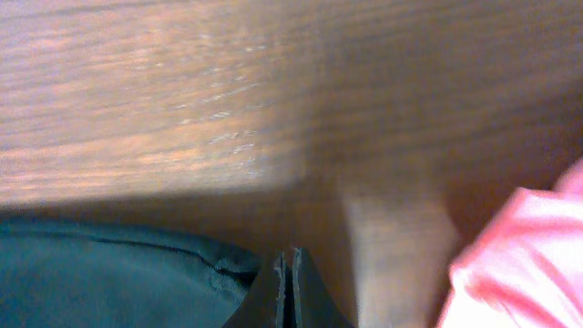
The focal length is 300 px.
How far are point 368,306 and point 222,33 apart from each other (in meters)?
0.150

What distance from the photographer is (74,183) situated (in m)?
0.159

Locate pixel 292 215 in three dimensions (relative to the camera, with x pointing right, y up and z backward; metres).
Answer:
(0.002, -0.026, -0.144)

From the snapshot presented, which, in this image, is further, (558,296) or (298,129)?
(298,129)

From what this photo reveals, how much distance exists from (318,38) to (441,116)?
0.218 ft

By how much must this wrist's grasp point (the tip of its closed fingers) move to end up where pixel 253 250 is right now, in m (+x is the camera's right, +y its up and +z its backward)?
(-0.017, -0.009, -0.052)

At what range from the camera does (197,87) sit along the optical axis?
147 millimetres

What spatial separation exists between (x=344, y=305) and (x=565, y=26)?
0.150m

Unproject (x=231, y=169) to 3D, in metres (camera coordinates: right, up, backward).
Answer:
(-0.028, -0.003, -0.147)

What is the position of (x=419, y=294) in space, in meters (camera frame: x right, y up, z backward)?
(0.061, -0.062, -0.138)

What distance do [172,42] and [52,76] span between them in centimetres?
7.1

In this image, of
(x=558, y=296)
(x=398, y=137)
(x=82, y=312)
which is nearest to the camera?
(x=558, y=296)

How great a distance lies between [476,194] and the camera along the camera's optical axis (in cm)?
13.2

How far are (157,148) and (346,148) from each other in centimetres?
9.6

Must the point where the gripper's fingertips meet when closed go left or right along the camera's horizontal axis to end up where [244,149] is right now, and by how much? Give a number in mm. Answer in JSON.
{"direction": "left", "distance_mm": 21}

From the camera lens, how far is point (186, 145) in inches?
5.87

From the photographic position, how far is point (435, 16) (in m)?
0.131

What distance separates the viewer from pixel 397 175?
13.6 cm

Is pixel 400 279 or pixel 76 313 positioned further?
pixel 76 313

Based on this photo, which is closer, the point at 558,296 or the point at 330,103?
the point at 558,296

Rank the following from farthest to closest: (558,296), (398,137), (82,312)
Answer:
(82,312)
(398,137)
(558,296)

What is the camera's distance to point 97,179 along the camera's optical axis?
157mm

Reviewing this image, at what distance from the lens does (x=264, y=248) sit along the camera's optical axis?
14.6cm

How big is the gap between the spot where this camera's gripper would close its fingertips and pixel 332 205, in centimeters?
5.3

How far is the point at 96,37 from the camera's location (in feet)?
0.502

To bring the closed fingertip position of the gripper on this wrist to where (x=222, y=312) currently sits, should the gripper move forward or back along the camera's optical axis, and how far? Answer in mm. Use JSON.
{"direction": "back", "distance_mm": 36}

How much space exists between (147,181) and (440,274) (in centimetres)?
15.1
